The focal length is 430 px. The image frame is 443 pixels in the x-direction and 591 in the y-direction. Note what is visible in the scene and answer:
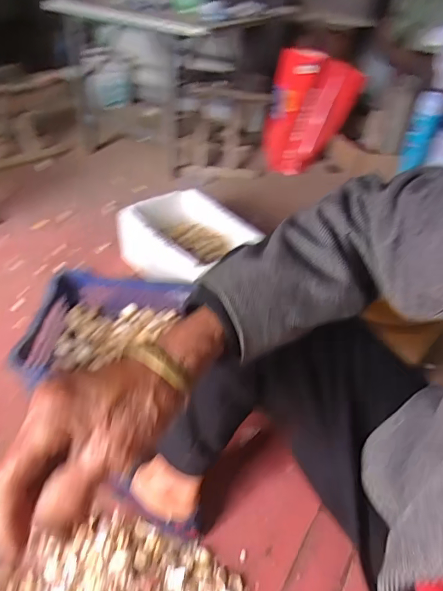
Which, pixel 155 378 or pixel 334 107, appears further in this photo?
pixel 334 107

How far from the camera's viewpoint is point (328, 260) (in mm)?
324

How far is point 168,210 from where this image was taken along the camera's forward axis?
1187 millimetres

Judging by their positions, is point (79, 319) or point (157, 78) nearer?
point (79, 319)

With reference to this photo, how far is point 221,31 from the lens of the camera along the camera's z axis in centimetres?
143.2

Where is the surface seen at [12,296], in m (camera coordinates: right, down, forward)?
(-0.498, 0.003, 1.034)

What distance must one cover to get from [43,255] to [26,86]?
698 millimetres

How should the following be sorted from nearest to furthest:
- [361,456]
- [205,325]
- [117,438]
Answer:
[117,438] < [205,325] < [361,456]

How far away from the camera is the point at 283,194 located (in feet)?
5.49

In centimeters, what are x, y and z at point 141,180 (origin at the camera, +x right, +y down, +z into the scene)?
(-29.7, -43.0, 161.2)

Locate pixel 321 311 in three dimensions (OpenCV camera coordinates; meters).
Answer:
(0.075, 0.012, 0.326)

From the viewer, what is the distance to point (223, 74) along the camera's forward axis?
65.09 inches

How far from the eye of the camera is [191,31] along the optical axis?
4.117 feet

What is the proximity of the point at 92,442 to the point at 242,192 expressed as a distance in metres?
1.49

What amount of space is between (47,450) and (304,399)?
0.838ft

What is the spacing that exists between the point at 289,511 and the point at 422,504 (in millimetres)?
488

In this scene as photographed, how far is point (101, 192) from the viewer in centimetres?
161.9

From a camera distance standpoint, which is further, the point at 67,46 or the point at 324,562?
the point at 67,46

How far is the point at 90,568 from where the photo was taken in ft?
2.00

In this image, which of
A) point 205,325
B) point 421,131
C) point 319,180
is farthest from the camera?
point 319,180

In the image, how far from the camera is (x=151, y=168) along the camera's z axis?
1.60 m

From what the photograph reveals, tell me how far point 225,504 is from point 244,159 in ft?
5.10

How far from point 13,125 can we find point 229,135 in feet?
2.87
